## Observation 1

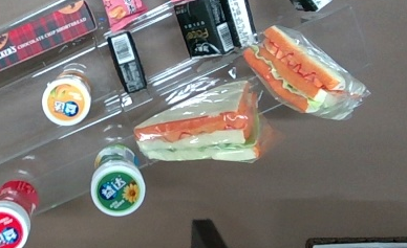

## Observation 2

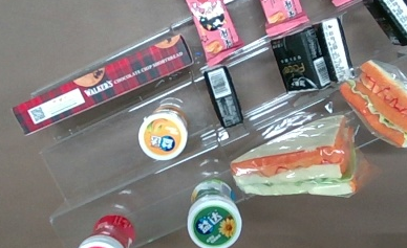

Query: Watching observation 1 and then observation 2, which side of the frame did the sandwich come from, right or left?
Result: left
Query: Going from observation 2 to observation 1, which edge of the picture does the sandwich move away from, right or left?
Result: right
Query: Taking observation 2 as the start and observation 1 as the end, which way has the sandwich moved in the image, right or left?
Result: left
